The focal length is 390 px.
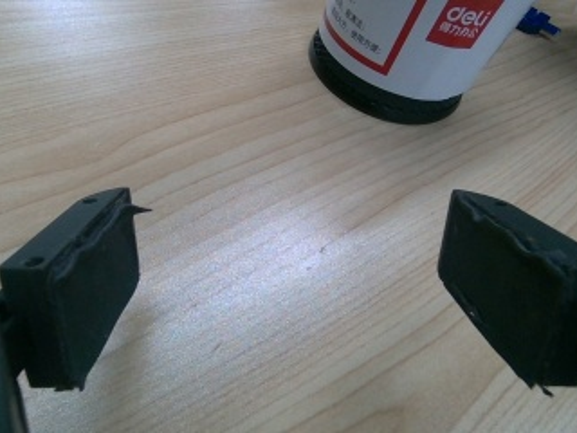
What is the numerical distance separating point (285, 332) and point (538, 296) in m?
0.071

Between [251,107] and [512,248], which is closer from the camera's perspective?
[512,248]

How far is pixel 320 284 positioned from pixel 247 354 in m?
0.034

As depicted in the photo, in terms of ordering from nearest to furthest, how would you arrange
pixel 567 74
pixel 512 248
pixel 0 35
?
pixel 512 248 → pixel 0 35 → pixel 567 74

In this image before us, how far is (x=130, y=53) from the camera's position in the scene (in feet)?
0.568

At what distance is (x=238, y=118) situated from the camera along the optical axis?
0.548 ft

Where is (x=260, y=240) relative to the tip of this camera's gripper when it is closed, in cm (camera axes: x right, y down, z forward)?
(-1.3, 0.2, 2.5)

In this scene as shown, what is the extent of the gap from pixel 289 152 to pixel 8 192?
10.3 centimetres

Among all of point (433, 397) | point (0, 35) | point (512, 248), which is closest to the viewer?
point (512, 248)

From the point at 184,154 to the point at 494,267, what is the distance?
0.112 metres

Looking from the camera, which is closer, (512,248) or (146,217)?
(512,248)

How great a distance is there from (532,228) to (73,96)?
162 millimetres

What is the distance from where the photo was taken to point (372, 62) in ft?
0.558

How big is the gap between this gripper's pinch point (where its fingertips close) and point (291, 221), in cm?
3.3

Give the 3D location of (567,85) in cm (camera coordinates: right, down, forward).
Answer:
(16.7, -7.9, 24.5)

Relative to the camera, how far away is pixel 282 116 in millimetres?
174

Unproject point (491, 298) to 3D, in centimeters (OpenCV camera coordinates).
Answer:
(4.2, 1.7, 8.5)

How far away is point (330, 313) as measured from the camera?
0.129 metres

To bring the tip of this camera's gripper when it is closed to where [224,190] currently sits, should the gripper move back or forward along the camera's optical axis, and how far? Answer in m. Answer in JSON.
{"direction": "forward", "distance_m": 0.032}

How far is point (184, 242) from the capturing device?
0.130 m

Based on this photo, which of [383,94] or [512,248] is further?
[383,94]

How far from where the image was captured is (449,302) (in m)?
0.142

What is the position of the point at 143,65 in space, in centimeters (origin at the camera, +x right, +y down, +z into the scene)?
(-6.5, -6.8, 17.1)

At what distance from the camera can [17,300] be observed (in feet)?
0.200

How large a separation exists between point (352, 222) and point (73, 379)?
108 millimetres

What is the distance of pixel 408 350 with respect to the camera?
0.422ft

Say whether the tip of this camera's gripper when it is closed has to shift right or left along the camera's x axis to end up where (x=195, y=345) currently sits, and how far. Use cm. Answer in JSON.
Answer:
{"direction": "left", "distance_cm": 3.1}
